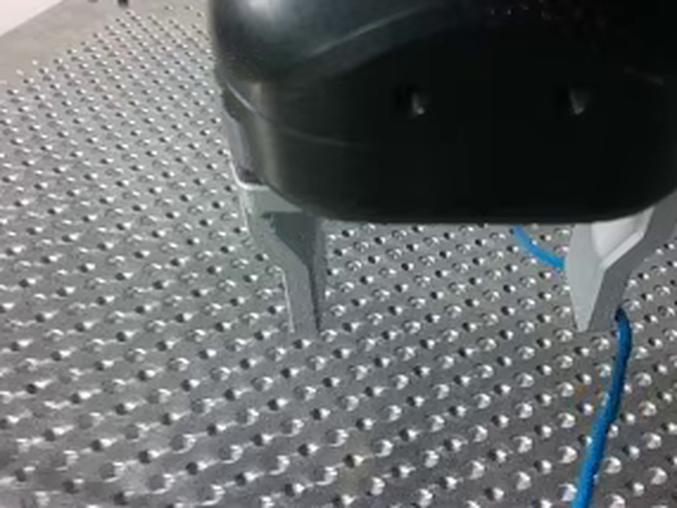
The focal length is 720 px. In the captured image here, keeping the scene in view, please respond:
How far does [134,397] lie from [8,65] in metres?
0.359

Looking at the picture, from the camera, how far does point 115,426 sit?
308 mm

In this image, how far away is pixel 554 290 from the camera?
0.414 meters

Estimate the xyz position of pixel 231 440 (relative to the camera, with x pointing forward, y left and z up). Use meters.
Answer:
(0.306, 0.045, -0.078)

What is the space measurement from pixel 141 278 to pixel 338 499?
164mm

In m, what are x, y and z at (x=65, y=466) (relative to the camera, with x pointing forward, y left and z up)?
(0.290, 0.106, -0.083)

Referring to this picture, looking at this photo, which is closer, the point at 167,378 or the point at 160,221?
the point at 167,378

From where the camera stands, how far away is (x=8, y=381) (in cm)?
32.3

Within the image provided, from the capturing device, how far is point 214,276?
0.392 m

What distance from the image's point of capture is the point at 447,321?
379mm

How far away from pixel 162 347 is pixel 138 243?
82 millimetres

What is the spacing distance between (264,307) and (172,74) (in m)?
0.286

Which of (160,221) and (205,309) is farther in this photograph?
(160,221)

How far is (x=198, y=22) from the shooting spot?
67.7 centimetres

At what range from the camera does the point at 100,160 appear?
47.5 cm

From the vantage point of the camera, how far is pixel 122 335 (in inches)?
13.90

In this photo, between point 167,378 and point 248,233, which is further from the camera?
point 248,233

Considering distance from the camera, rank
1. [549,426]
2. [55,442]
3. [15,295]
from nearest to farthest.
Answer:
[55,442] → [549,426] → [15,295]

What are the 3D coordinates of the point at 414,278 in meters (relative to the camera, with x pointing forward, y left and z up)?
(0.406, -0.043, -0.014)

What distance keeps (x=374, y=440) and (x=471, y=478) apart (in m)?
0.045

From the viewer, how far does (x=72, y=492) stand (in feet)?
0.924

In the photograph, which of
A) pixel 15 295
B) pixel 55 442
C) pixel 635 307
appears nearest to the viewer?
pixel 55 442

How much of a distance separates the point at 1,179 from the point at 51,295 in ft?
0.381
